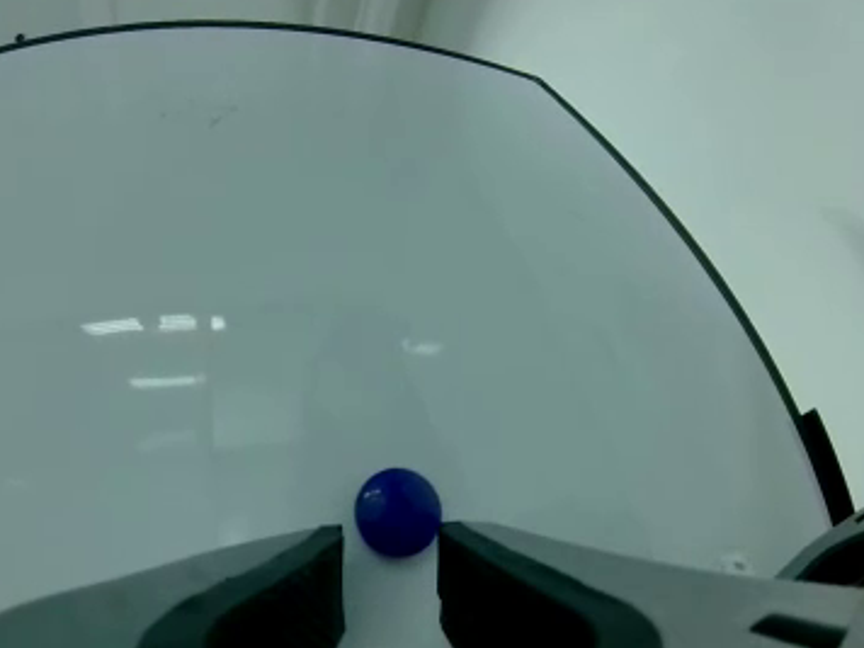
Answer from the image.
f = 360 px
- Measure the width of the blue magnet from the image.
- Approx. 0.028 meters
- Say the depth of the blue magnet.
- Approx. 0.112 meters
